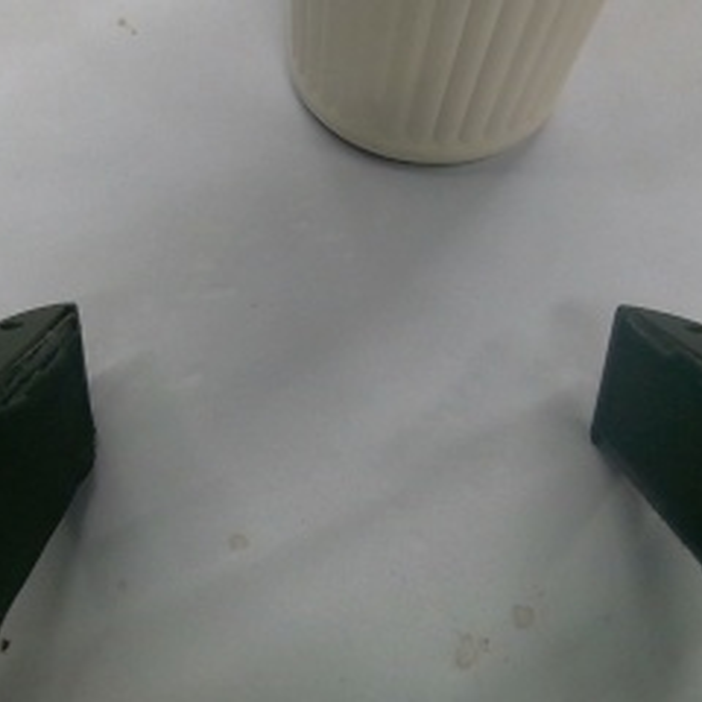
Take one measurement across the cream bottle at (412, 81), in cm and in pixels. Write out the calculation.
Real size ≈ 5.1 cm
Edge pixels: (293, 81), (563, 81)
Size in pixels = 563 - 293 = 270 px
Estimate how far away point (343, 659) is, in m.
0.09
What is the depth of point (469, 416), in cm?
10.5
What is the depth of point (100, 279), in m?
0.11
